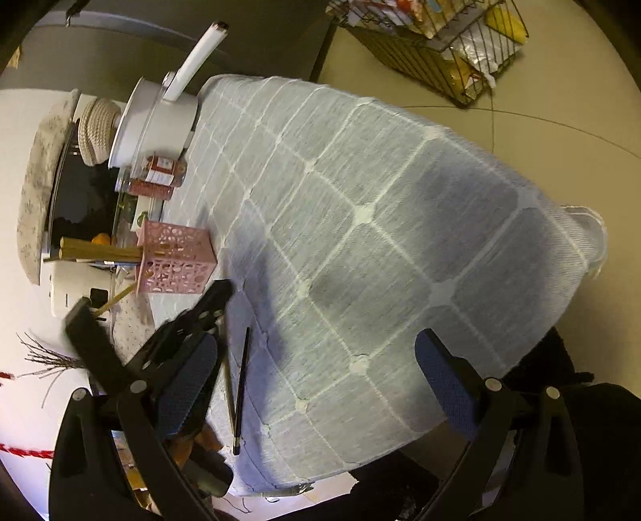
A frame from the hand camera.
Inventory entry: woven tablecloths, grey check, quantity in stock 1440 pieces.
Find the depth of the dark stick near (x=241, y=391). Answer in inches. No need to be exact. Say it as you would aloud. Ten inches
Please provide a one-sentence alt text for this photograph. A robotic gripper is held over a table covered with a grey and white checked cloth, with assorted household items along one edge.
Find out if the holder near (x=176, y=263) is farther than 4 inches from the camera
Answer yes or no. Yes
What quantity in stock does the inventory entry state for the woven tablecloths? 1440 pieces
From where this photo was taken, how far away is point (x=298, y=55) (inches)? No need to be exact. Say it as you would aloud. Twenty-two inches
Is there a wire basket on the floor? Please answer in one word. Yes
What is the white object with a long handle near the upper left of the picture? A white pot
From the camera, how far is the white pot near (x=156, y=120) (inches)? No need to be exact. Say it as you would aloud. Fourteen inches
